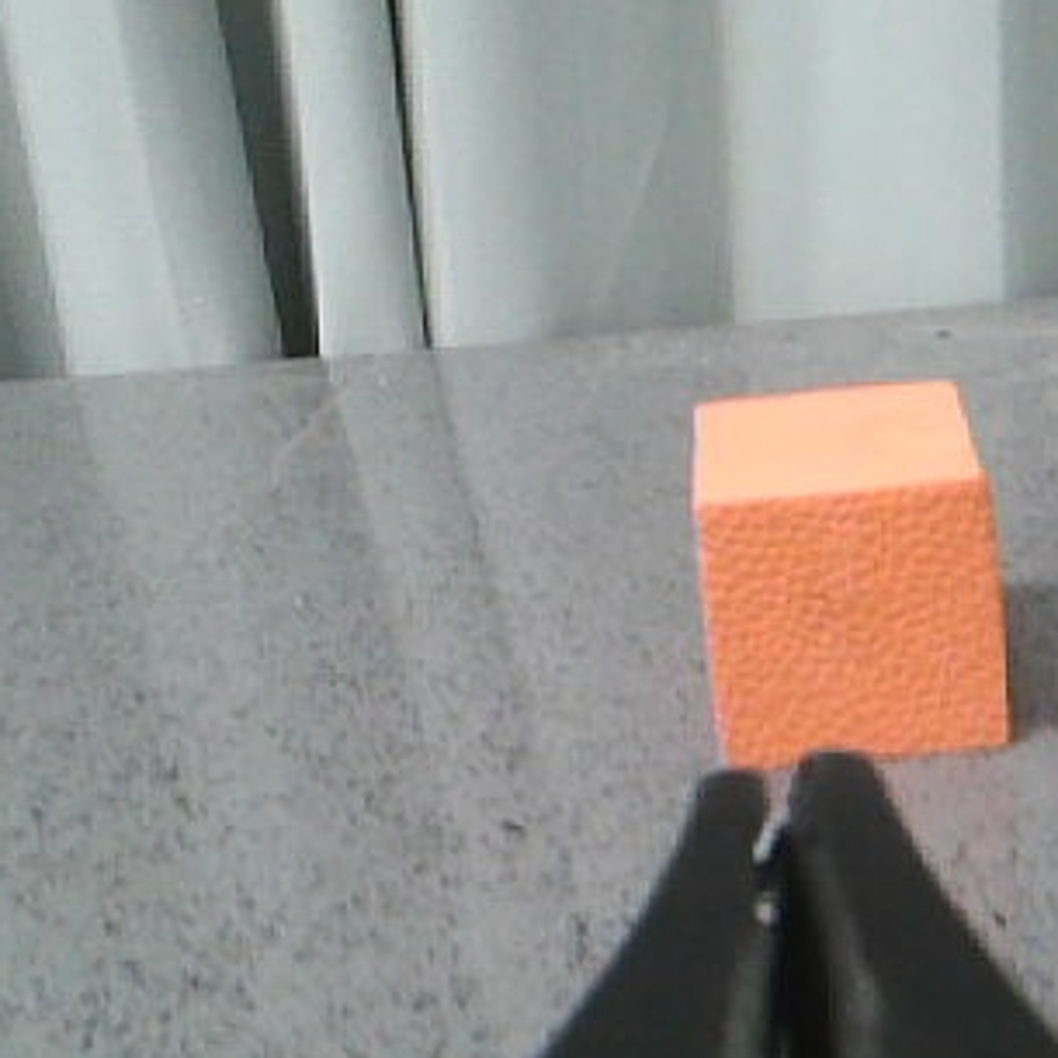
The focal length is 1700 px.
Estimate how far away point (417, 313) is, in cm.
69.0
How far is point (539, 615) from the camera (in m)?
0.434
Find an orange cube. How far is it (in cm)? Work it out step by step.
Position in the image: (848, 535)
Edges: (701, 586), (998, 560)
Size in pixels = sqrt((998 - 701)^2 + (586 - 560)^2) = 298 px
True size ≈ 5.9 cm
Distance = focal length * true size / size in pixels = 1700 * 5.9 / 298 = 33.7 cm
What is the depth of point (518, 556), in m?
0.473
